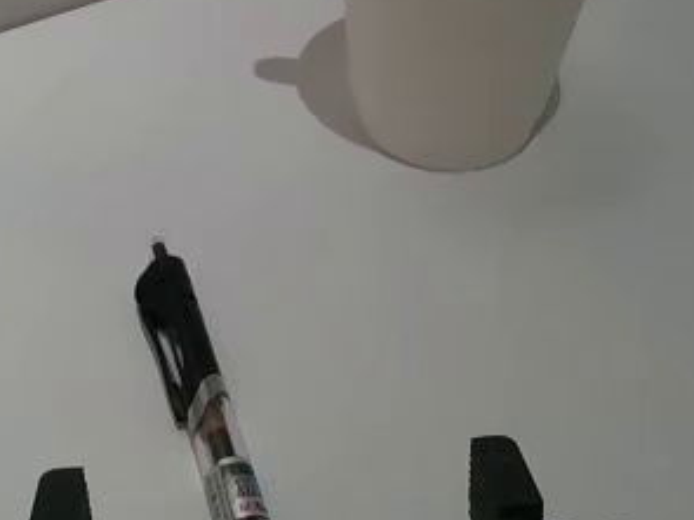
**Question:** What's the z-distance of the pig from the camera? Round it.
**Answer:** I don't see a pig.

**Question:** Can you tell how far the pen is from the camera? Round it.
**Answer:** 9 inches.

